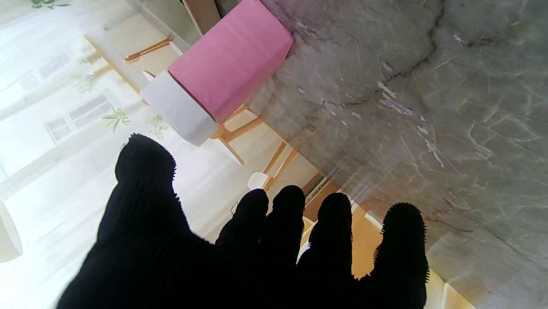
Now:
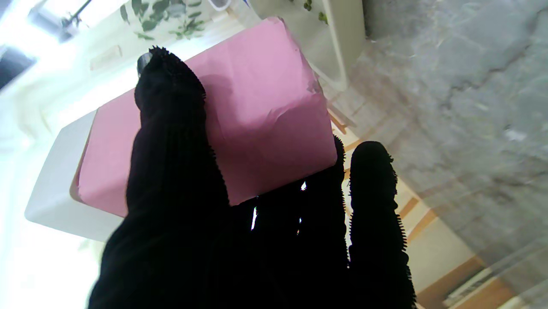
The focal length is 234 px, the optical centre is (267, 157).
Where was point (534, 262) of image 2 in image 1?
[334, 162]
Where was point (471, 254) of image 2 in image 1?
[317, 171]
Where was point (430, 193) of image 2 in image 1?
[291, 138]
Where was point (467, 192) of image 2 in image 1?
[301, 129]
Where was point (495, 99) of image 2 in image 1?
[288, 73]
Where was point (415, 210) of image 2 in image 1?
[285, 151]
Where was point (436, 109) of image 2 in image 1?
[272, 79]
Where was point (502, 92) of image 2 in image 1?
[289, 69]
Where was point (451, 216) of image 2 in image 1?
[302, 149]
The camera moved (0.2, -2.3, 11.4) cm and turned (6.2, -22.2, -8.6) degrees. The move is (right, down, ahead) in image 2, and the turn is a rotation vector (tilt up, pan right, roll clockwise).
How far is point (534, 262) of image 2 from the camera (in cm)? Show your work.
In image 1: (334, 162)
Lens distortion: too large to triangulate
Estimated depth ≈ 21.4 cm
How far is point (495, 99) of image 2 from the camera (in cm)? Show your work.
In image 1: (288, 73)
Lens distortion: small
Corrected for the turn = (288, 73) rotated by (-6.2, 22.2, 8.6) degrees = (398, 104)
Parallax in x = 398 - 495 = -97 px
Pixels from centre = 398 - 267 = 131 px
Depth = (focal length · move right - pixels from centre · move ahead) / parallax = (234 · 0.2 - 131 · 11.4) / (-97) = (46.8 - 1493.4) / (-97) = -1446.6 / (-97) = 14.9 cm
